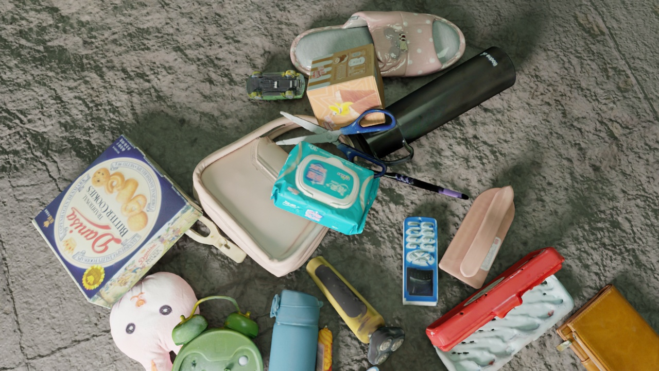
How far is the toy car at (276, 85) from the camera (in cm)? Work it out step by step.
Opposite edges: (246, 86), (305, 84)
Actual size across the view ≈ 9.2 cm
Size in the image = √((305 − 246)² + (86 − 84)²) = 59 px
Focal length ≈ 470 px
Distance from the camera = focal length × actual size / size in the image = 470 × 9.2 / 59 = 73.3 cm
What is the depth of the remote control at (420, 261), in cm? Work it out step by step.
Opposite edges: (420, 216), (420, 305)
Actual size across the view ≈ 12.7 cm
Size in the image = 305 − 216 = 89 px
Distance from the camera = focal length × actual size / size in the image = 470 × 12.7 / 89 = 67.1 cm
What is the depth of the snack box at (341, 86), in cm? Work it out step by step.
Opposite edges: (346, 49), (346, 125)
Actual size across the view ≈ 10.9 cm
Size in the image = 125 − 49 = 76 px
Distance from the camera = focal length × actual size / size in the image = 470 × 10.9 / 76 = 67.4 cm
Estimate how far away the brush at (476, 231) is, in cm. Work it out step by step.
Opposite edges: (511, 186), (459, 279)
Actual size across the view ≈ 14.9 cm
Size in the image = √((511 − 459)² + (279 − 186)²) = 107 px
Distance from the camera = focal length × actual size / size in the image = 470 × 14.9 / 107 = 65.4 cm
